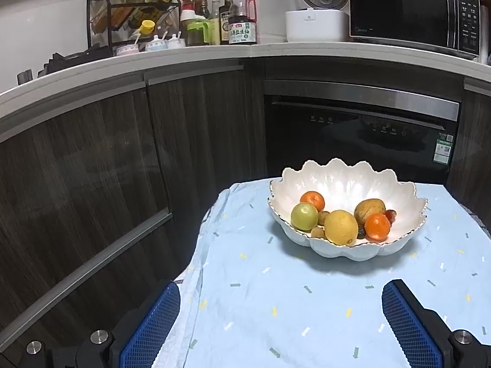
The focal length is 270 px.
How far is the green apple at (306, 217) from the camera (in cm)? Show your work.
Real size ≈ 4.7 cm
Edges: (292, 211), (317, 222)
Size in pixels = √((317 − 292)² + (222 − 211)²) = 27 px
Distance = focal length × real size / size in pixels = 270 × 4.7 / 27 = 47.0 cm
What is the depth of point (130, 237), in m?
0.559
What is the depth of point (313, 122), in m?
0.769
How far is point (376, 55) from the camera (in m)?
0.552
